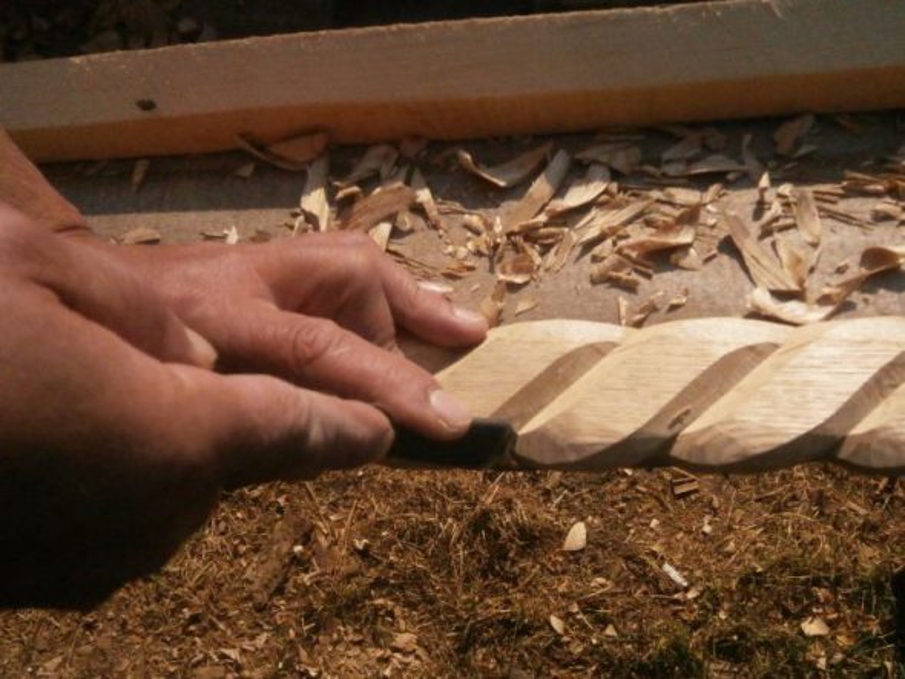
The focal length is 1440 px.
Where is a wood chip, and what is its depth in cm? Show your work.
Location: (508, 167)
Opposite edges: (465, 169), (548, 155)
Size in the image = √((548 - 465)² + (169 - 155)²) = 84 px
Physical size ≈ 3.3 cm
Depth = focal length × physical size / size in the image = 1440 × 3.3 / 84 = 56.6 cm
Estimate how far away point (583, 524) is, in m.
0.651
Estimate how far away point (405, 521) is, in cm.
66.2
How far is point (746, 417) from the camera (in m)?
0.421
